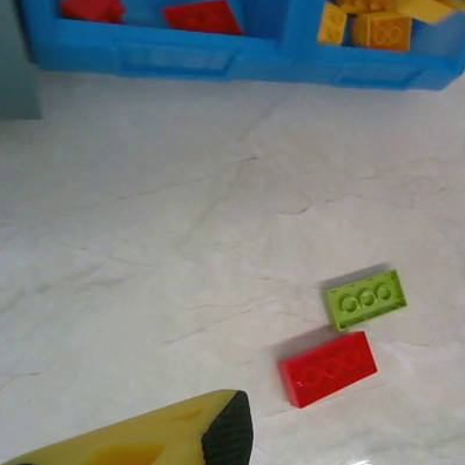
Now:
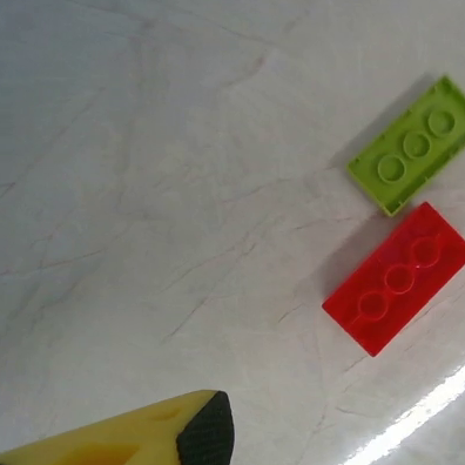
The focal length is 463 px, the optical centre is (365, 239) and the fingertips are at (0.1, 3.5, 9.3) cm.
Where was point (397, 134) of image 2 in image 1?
[360, 287]
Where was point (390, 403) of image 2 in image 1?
[285, 451]
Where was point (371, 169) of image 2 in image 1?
[339, 299]
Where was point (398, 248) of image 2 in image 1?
[338, 350]
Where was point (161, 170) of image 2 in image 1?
[219, 238]
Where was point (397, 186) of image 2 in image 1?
[349, 315]
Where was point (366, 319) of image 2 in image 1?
[304, 384]
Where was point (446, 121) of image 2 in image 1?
[386, 293]
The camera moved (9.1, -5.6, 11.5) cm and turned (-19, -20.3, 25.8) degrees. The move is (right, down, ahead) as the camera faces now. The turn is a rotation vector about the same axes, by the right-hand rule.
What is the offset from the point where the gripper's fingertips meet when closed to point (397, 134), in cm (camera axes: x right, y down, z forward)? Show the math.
Match in image 1: (360, 287)
Lens distortion: small
With the camera's turn undone = (360, 287) rotated by (19, 20.3, -25.8) degrees = (515, 91)
Disparity in x = 515 - 397 = 118 px
Pixels from centre = 515 - 365 = 150 px
Depth = (focal length × move right - pixels from centre × move ahead) / disparity = (463 × 9.1 - 150 × 11.5) / 118 = (4213.3 - 1725) / 118 = 2488.3 / 118 = 21.1 cm
Right of the camera = (x - centre x) × depth / focal length = (397 - 365) × 21.1 / 463 = 1.5 cm
Down from the camera = (y - centre y) × depth / focal length = (134 - 239) × 21.1 / 463 = -4.8 cm
From the fingertips = (right, down, depth) - fingertips = (1.5, -4.8, 21.1) - (0.1, 3.5, 9.3) = (1.4, -8.3, 11.8) cm
If I closed now, would that point be between the fingertips? no
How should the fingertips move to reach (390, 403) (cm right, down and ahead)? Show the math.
Match in image 1: (285, 451)
Lens distortion: small
With the camera's turn undone = (285, 451) rotated by (19, 20.3, -25.8) degrees = (508, 268)
Disparity in y = 268 - 403 = -135 px
Pixels from centre = 268 - 239 = 29 px
Depth = (focal length × move down - pixels from centre × move ahead) / disparity = (463 × (-5.6) - 29 × 11.5) / (-135) = (-2592.8 - 333.5) / (-135) = -2926.3 / (-135) = 21.7 cm
Right of the camera = (x - centre x) × depth / focal length = (390 - 365) × 21.7 / 463 = 1.2 cm
Down from the camera = (y - centre y) × depth / focal length = (403 - 239) × 21.7 / 463 = 7.7 cm
From the fingertips = (right, down, depth) - fingertips = (1.2, 7.7, 21.7) - (0.1, 3.5, 9.3) = (1.1, 4.2, 12.4) cm
If I closed now, would that point be between the fingertips? no
